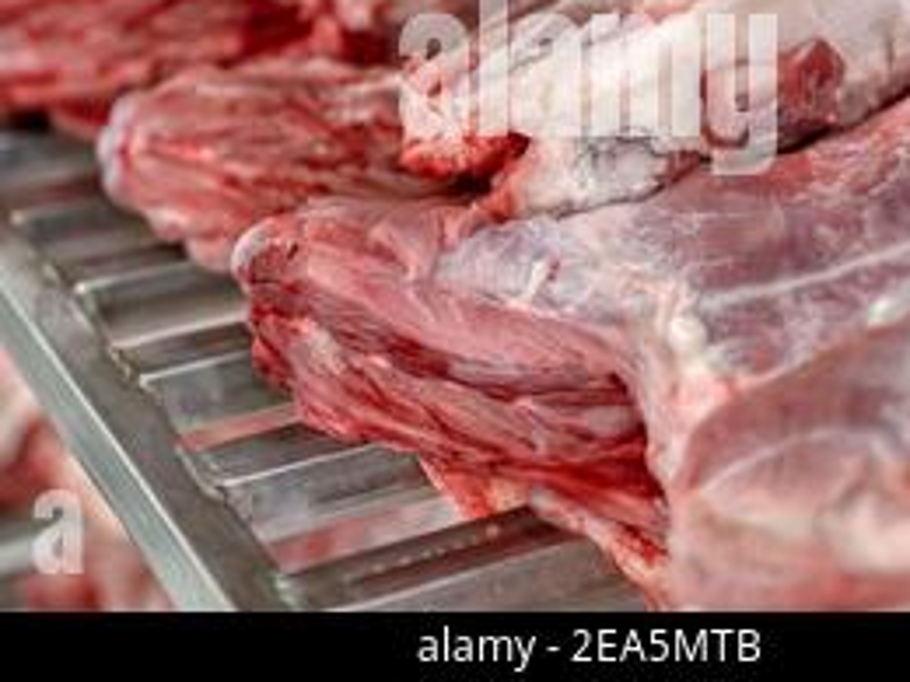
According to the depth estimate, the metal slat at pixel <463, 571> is 1.43 metres from the camera.
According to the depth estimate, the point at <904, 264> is 1.37 metres from the camera.
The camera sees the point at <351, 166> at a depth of 1.73 metres.
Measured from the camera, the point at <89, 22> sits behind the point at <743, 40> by 0.49 metres.
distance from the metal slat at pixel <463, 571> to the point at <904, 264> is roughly 0.24 metres
